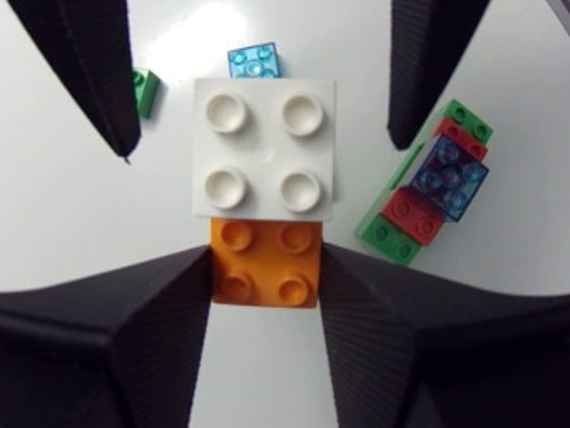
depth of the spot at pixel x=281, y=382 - 24.1 centimetres
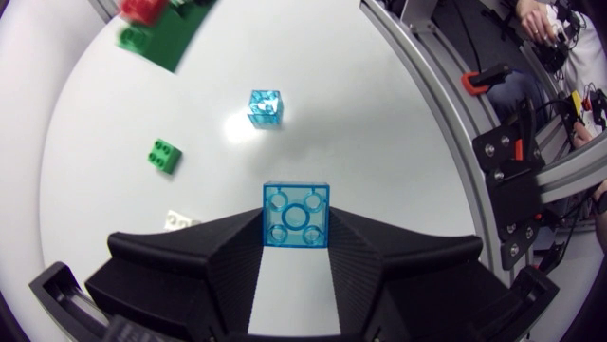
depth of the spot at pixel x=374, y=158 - 21.4 centimetres
